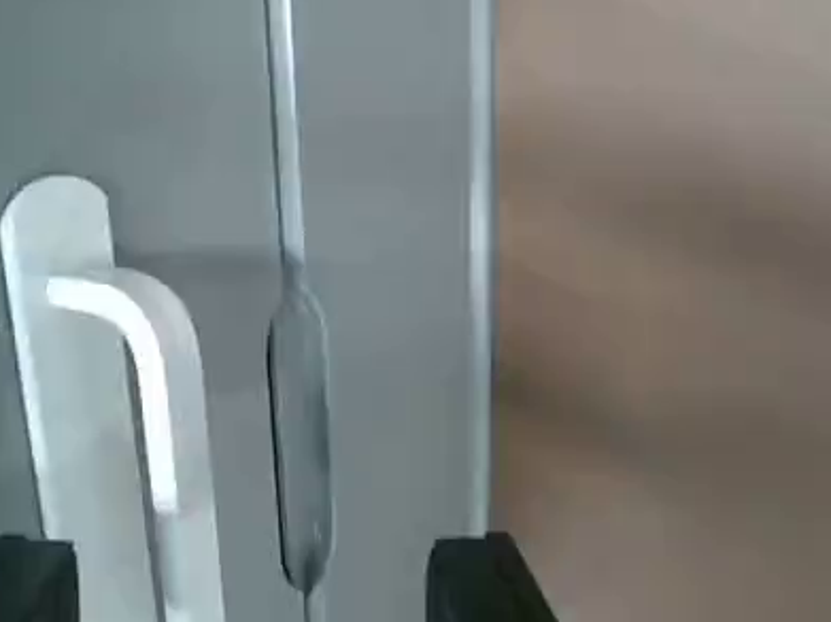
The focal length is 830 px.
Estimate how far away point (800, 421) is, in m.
0.343
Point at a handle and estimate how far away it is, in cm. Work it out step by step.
Position in the image: (141, 527)
Edge pixels: (41, 500), (212, 475)
Span in pixels = √((212 − 41)² + (500 − 475)²) = 173 px
True span ≈ 3.9 cm
Distance = focal length × true span / span in pixels = 830 × 3.9 / 173 = 18.7 cm
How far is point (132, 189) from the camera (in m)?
0.202
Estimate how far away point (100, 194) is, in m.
0.190
